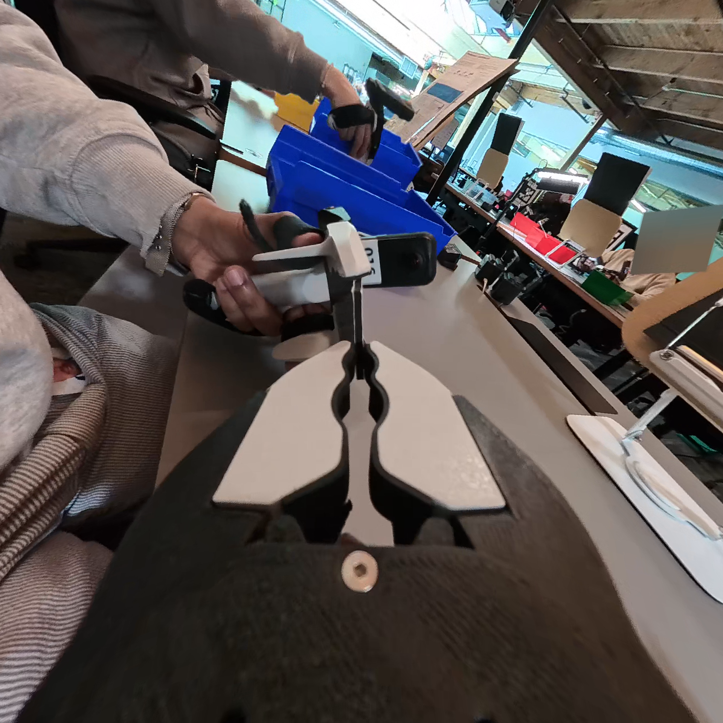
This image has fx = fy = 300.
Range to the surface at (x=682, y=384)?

32 cm

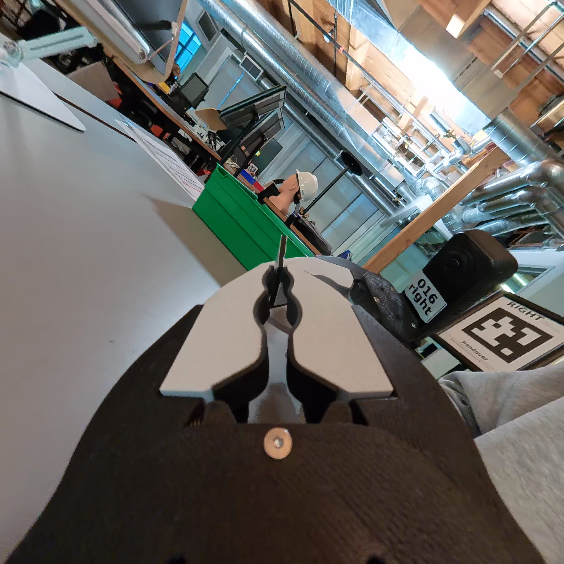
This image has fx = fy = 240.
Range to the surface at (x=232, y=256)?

45 cm

